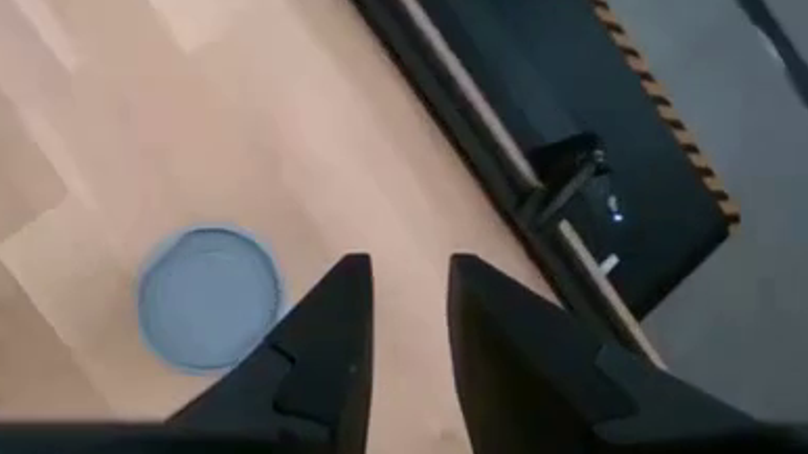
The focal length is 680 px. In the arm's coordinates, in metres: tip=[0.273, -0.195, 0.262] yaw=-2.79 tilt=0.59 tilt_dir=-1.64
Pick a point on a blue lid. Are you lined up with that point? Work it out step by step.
Blue lid: at (210, 298)
Spot straight below the gripper: (224, 302)
Offset right in the picture ≈ -0.015 m
Offset up in the picture ≈ 0.001 m
Picture right, in the arm's axes = (cos(yaw), sin(yaw)) = (cos(-2.79), sin(-2.79)) = (-0.939, -0.344)
Picture up, in the arm's axes = (-sin(yaw), cos(yaw)) = (0.344, -0.939)
Move = offset right × picture right + offset up × picture up = -0.015 × (-0.939, -0.344) + 0.001 × (0.344, -0.939) = (0.014, 0.004) m
Goal = tip + move = (0.273, -0.195) + (0.014, 0.004) = (0.287, -0.191) m
Length of the move = √(0.014² + 0.004²) = 0.015 m
Lined up (within 0.02 m)? 0.015 < 0.02, so yes
